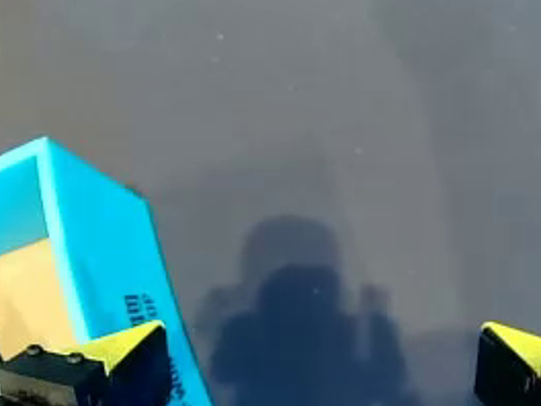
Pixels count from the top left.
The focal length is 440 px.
The range from the camera to the spot at [345, 257] is 31.3 cm.
Between the spot at [423, 327] and the spot at [410, 165], the distance is 12.5 cm.
The spot at [324, 294] lies at a distance from the spot at [345, 257] of about 3.1 cm.
